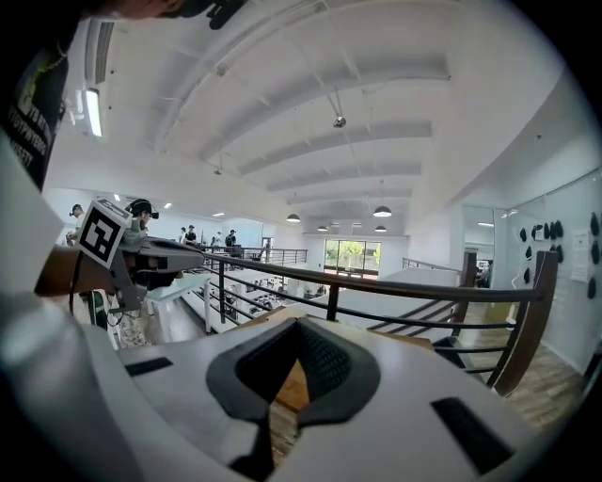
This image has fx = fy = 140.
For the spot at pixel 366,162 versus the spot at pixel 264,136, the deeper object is the spot at pixel 366,162.
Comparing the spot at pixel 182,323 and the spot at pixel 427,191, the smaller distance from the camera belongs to the spot at pixel 182,323.
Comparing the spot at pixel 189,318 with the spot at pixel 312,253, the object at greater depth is the spot at pixel 312,253.
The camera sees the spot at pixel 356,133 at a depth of 8.3 ft.
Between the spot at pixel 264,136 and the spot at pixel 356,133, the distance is 6.9 ft.
